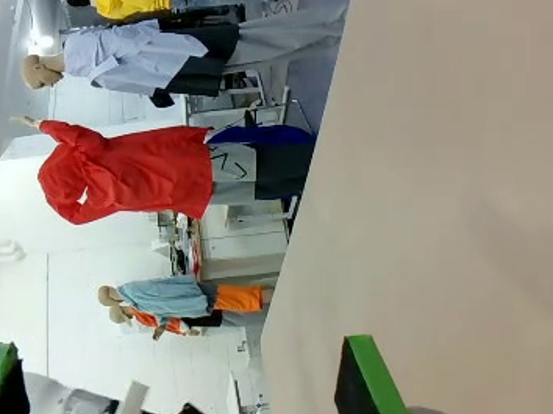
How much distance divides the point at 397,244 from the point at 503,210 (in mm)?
169

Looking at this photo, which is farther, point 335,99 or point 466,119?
point 335,99

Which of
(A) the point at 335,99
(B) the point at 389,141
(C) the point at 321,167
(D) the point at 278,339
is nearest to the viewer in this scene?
(B) the point at 389,141

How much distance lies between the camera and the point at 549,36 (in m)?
0.249

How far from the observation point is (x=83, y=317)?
570.9 cm

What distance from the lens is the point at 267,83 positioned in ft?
16.508

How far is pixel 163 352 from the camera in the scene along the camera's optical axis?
18.671 ft

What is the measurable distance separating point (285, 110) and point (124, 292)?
2.051 m

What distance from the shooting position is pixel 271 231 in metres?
5.493

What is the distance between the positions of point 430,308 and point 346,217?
202mm

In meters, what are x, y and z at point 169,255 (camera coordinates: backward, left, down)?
(-5.663, 1.082, 0.495)

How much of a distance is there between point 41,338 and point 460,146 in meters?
5.650

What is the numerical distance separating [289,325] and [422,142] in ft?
2.015

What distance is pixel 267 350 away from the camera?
1.215 metres

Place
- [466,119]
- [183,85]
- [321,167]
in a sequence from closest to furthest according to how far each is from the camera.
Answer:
1. [466,119]
2. [321,167]
3. [183,85]

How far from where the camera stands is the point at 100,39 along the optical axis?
7.697ft

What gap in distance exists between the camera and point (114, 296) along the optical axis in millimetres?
4660

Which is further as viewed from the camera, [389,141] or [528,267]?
[389,141]

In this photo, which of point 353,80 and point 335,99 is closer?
point 353,80

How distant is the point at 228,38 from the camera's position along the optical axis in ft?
8.213

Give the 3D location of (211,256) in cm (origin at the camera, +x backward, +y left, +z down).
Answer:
(-533.3, 61.1, 47.6)

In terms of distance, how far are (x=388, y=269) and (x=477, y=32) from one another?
248 millimetres

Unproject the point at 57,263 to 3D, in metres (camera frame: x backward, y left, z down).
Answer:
(-5.987, 2.450, 0.640)
